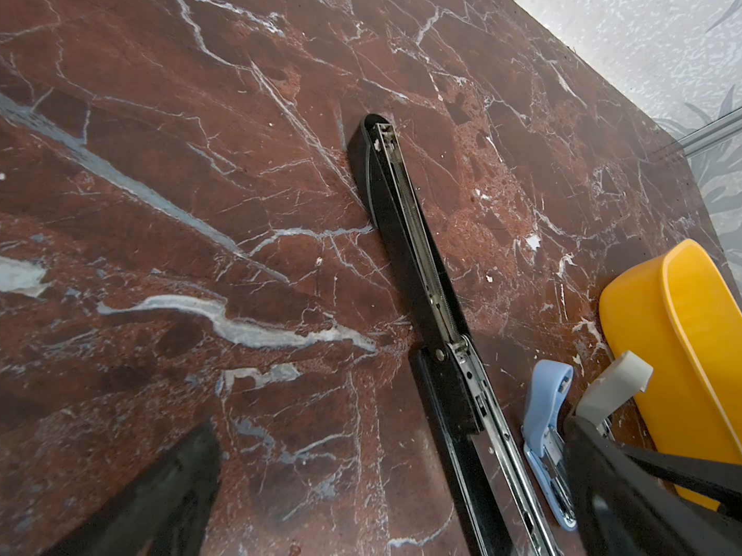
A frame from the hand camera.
When listing objects in order starting from the image's left edge, does the blue stapler come before or after the gripper? Answer in JSON. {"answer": "after"}
After mirroring the image top-to-bottom, is the blue stapler on the right or left side? Answer in JSON. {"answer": "right"}
